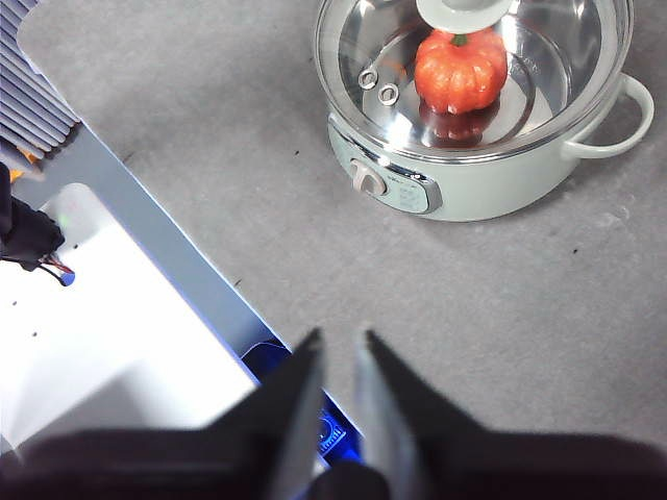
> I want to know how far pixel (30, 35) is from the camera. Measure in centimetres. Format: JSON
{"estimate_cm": 67.9}
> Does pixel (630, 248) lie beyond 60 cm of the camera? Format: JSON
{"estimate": false}
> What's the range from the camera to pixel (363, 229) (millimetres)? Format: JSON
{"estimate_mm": 485}
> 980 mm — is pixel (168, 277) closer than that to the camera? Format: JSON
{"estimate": true}
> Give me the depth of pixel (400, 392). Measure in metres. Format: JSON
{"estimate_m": 0.092}
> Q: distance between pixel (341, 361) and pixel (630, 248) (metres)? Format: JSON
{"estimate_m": 0.282}
